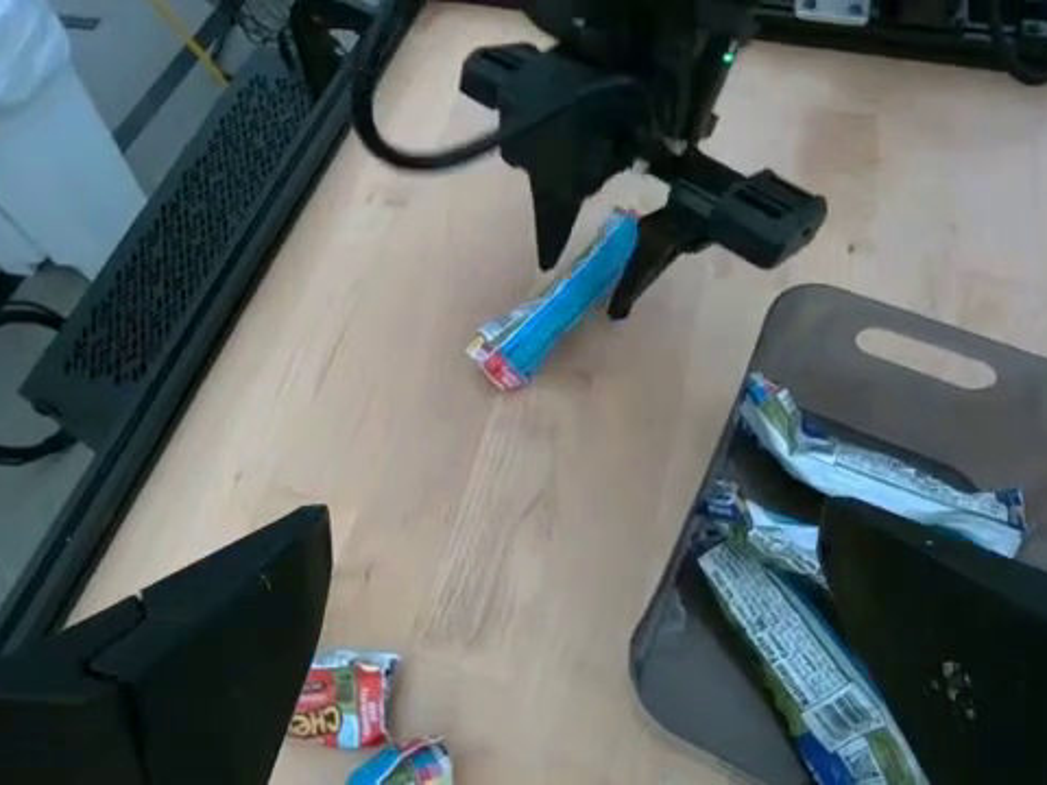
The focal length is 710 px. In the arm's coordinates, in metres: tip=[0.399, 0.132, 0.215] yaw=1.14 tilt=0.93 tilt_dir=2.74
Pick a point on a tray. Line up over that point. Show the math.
Tray: at (1032, 432)
Going straight down, the gripper lands at: (552, 734)
Error right in the image ~ 0.204 m
Error up in the image ~ 0.107 m
Image right, in the arm's axes = (cos(yaw), sin(yaw)) = (cos(1.14), sin(1.14)) = (0.418, 0.909)
Image up, in the arm's axes = (-sin(yaw), cos(yaw)) = (-0.909, 0.418)
Move = error right * image right + error up * image up = 0.204 * (0.418, 0.909) + 0.107 * (-0.909, 0.418) = (-0.012, 0.230) m
Target = tip + move = (0.399, 0.132) + (-0.012, 0.230) = (0.387, 0.362) m
Length of the move = sqrt((-0.012)**2 + 0.230**2) = 0.230 m
Lined up to begin with (within 0.02 m)? 0.230 >= 0.02, so no
